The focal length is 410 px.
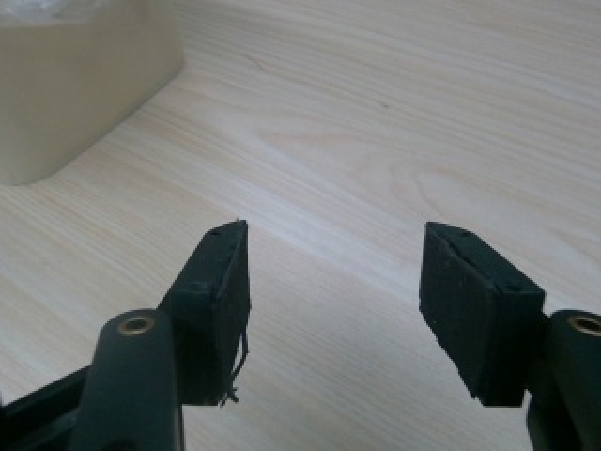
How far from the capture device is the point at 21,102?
184 mm

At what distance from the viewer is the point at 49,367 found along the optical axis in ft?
0.523

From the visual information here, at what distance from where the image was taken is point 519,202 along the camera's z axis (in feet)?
0.663

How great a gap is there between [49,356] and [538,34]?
1.130 ft

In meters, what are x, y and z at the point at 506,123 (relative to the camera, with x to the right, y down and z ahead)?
(0.118, -0.059, 0.233)

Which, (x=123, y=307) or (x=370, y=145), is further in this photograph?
(x=370, y=145)

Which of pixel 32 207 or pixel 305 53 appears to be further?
pixel 305 53

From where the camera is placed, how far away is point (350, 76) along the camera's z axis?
0.258 meters

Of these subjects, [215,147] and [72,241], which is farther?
[215,147]

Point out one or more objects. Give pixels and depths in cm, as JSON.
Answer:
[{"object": "tub", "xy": [23, 85], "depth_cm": 18.1}]

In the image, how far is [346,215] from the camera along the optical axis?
0.649ft

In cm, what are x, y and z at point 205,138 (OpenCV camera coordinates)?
(-5.3, -4.9, 22.8)

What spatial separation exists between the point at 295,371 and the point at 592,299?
0.130m

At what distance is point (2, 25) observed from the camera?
0.504ft

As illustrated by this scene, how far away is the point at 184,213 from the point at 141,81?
94 millimetres

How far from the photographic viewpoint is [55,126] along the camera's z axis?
20.4 centimetres

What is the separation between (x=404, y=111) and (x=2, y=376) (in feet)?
0.762

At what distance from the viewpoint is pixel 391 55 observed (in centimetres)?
26.9
